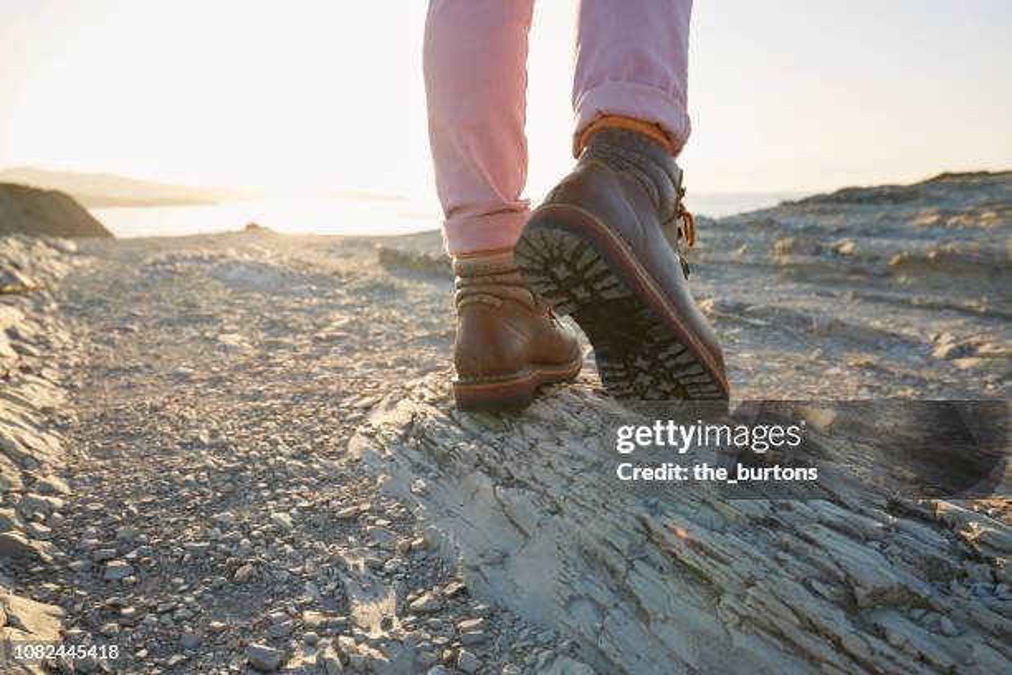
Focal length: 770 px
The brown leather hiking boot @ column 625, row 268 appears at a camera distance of 723 mm.
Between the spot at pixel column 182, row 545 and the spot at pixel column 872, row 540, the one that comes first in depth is the spot at pixel column 872, row 540.
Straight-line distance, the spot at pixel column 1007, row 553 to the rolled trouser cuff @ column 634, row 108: 525 mm.
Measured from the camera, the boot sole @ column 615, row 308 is 742 mm away.
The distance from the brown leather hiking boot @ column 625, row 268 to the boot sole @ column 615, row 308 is 41 mm.
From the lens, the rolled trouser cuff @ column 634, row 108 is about 739 mm away.
